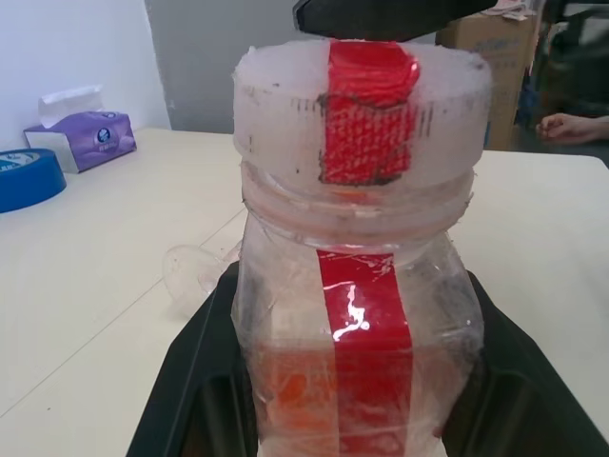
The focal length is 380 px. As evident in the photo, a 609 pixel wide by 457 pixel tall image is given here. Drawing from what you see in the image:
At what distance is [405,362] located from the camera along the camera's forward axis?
0.058 metres

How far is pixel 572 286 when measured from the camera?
274 mm

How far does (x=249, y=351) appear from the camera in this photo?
0.200 ft

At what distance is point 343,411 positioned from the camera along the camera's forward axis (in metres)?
0.062

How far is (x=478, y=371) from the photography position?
61 mm

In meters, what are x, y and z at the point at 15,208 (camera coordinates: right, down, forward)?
(-0.358, -0.028, 0.454)

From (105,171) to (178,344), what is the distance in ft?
1.889

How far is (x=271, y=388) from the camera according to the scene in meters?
0.062

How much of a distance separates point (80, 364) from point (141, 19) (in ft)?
2.360

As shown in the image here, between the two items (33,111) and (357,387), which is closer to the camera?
(357,387)

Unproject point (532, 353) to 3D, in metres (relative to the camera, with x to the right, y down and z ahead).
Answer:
(0.037, 0.020, 0.062)

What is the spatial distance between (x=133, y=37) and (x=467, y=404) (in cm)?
85.0

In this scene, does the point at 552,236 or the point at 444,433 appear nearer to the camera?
the point at 444,433

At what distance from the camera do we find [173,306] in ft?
0.921

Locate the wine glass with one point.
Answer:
(195, 277)

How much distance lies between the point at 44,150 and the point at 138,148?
0.539 ft

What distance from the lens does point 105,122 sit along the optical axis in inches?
22.96

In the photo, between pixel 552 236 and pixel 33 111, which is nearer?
pixel 552 236
